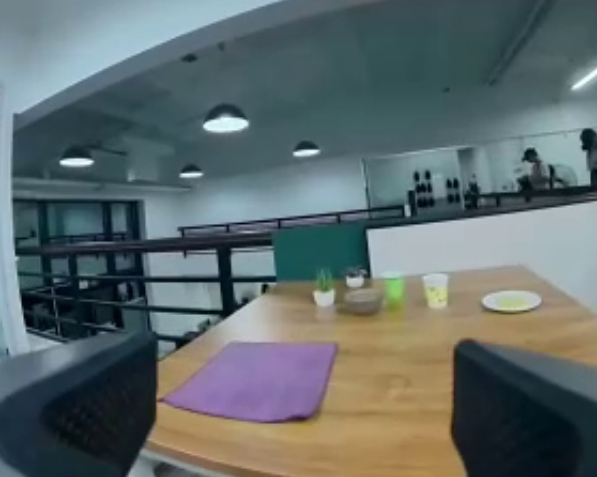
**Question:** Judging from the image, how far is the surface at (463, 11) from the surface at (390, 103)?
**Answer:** 7.6 feet.

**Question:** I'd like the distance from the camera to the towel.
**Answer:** 2.1 feet.

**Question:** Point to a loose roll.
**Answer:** I don't see a loose roll.

